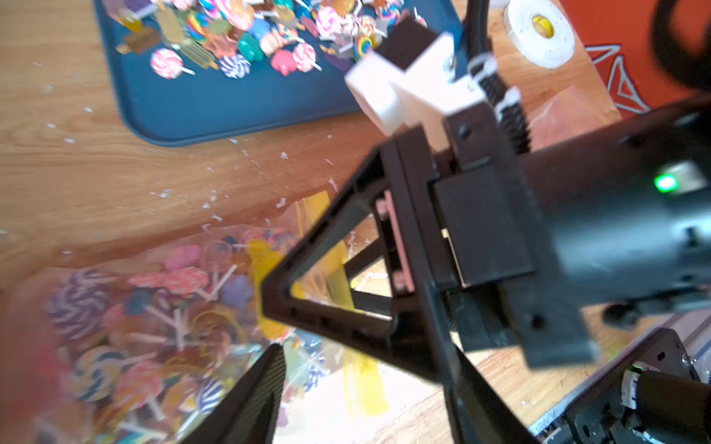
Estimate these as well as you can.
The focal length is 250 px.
Q1. Relative to the gripper, how far over to the left or right is the blue tray @ column 189, row 110 in m?
A1. 0.154 m left

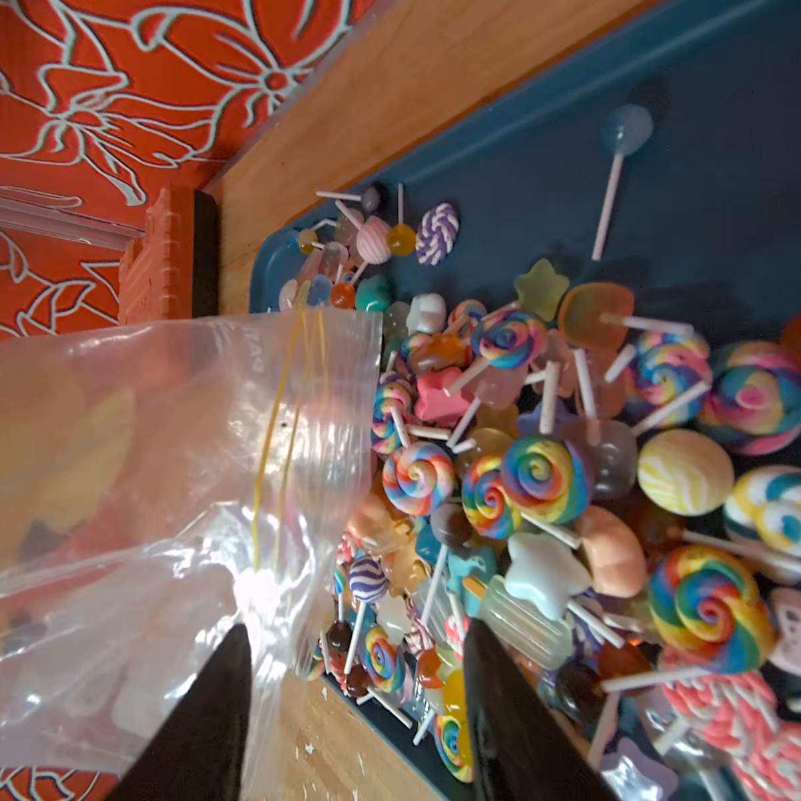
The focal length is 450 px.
Q2. Relative to the gripper, how far over to the left or right is the lollipop @ column 762, row 390 in m?
A2. 0.101 m right

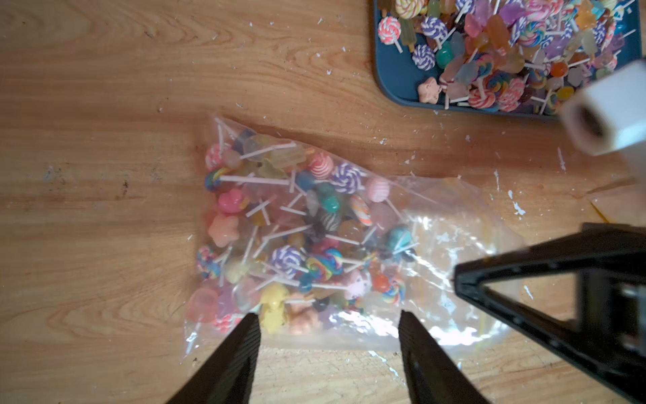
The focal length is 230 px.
Q3. Relative to the gripper, how far over to the left or right is the blue tray @ column 400, row 76 in m?
A3. 0.074 m right

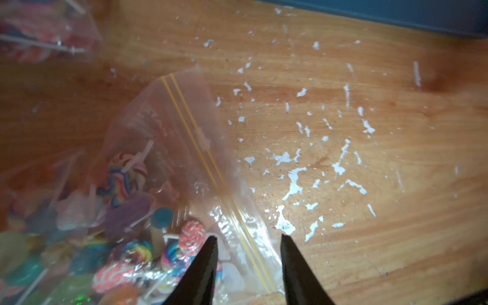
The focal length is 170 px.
Q4. Relative to the gripper, how far over to the left or right is the ziploc bag @ column 124, row 216 in m?
A4. 0.087 m left

